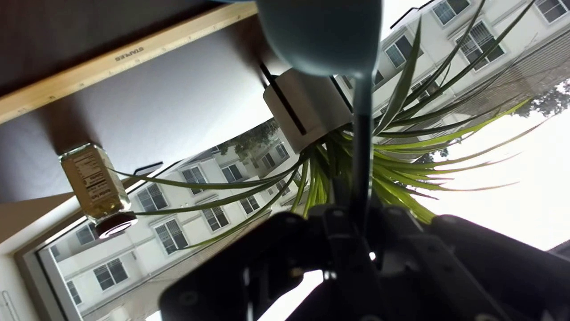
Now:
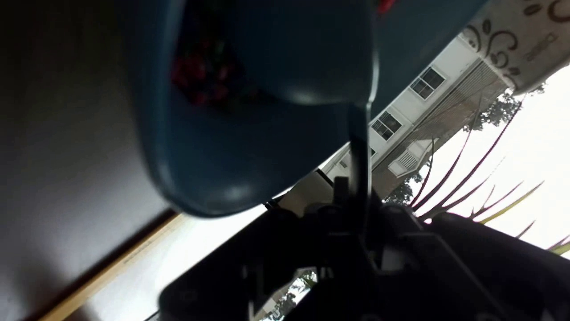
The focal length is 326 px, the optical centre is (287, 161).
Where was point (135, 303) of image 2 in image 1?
[131, 131]
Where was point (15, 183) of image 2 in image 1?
out of view
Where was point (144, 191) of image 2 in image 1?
out of view
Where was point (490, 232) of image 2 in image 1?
on the gripper
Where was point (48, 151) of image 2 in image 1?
out of view
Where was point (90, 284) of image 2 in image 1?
[85, 62]
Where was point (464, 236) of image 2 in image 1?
on the gripper
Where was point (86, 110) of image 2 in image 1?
out of view
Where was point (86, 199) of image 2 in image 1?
out of view
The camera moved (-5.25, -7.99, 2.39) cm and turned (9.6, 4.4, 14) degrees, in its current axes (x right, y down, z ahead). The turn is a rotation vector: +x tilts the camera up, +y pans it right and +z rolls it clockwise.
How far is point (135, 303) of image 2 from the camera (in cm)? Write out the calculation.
Match in image 1: (131, 131)
Lens distortion: small
With the camera's turn undone = (131, 131) rotated by (-9.6, -4.4, -14) degrees = (102, 229)
Shift in y = 229 - 303 = -74 px
Pixels from centre = 229 - 161 = 68 px
Depth = (focal length * move down - pixels from centre * move ahead) / shift = (326 * (-7.99) - 68 * 2.39) / (-74) = (-2604.74 - 162.52) / (-74) = -2767.26 / (-74) = 37.4 cm
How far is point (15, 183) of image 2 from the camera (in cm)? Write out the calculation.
Match in image 1: out of view, so can't triangulate
Depth by eye ≈ 11.6 cm
